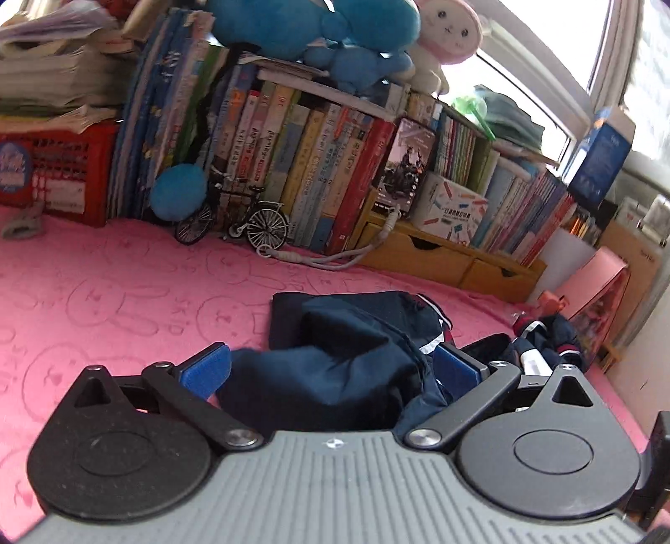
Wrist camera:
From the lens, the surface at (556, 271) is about 59 cm away.
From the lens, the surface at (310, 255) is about 47 cm away.
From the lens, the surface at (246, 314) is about 31 cm away.
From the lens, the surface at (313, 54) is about 35 cm away.
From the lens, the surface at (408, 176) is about 48 cm away.
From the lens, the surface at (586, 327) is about 50 cm away.
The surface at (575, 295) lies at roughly 50 cm from the camera.
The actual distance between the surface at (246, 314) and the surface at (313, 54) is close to 34 cm.
